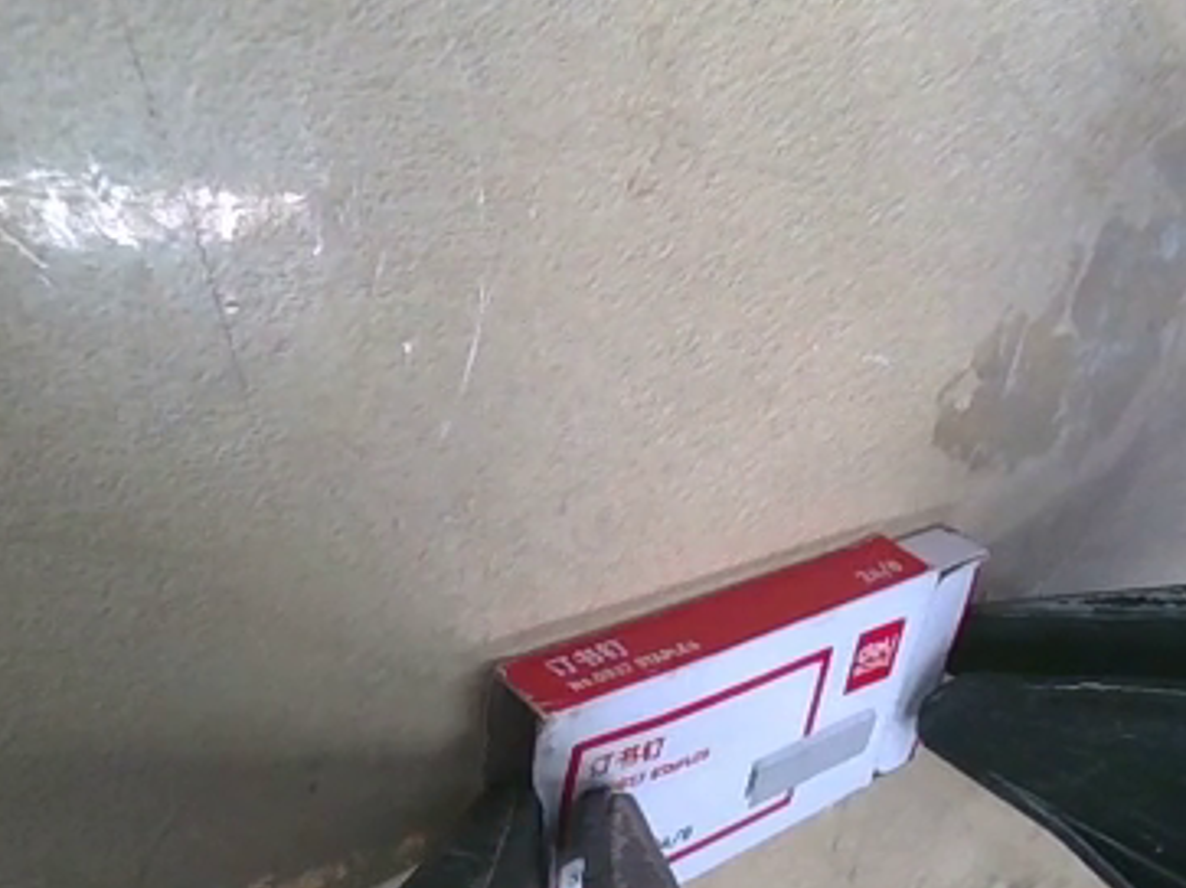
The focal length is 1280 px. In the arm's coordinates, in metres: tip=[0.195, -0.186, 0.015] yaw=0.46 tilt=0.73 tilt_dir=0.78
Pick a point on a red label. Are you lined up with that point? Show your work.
Red label: at (877, 654)
Going straight down, the gripper lands at: (561, 811)
Offset right in the picture ~ 0.051 m
Offset up in the picture ~ 0.000 m
Picture right, in the arm's axes = (cos(yaw), sin(yaw)) = (cos(0.46), sin(0.46)) = (0.896, 0.444)
Picture up, in the arm's axes = (-sin(yaw), cos(yaw)) = (-0.444, 0.896)
Move = offset right * picture right + offset up * picture up = 0.051 * (0.896, 0.444) + 0.000 * (-0.444, 0.896) = (0.046, 0.023) m
Target = tip + move = (0.195, -0.186) + (0.046, 0.023) = (0.241, -0.163) m
Length of the move = sqrt(0.046**2 + 0.023**2) = 0.051 m
Lined up (within 0.02 m)? 0.051 >= 0.02, so no
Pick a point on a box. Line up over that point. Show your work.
Box: at (753, 703)
Going straight down, the gripper lands at: (561, 811)
Offset right in the picture ~ 0.028 m
Offset up in the picture ~ 0.004 m
Picture right, in the arm's axes = (cos(yaw), sin(yaw)) = (cos(0.46), sin(0.46)) = (0.896, 0.444)
Picture up, in the arm's axes = (-sin(yaw), cos(yaw)) = (-0.444, 0.896)
Move = offset right * picture right + offset up * picture up = 0.028 * (0.896, 0.444) + 0.004 * (-0.444, 0.896) = (0.023, 0.016) m
Target = tip + move = (0.195, -0.186) + (0.023, 0.016) = (0.218, -0.170) m
Length of the move = sqrt(0.023**2 + 0.016**2) = 0.028 m
Lined up to begin with (within 0.02 m)? 0.028 >= 0.02, so no
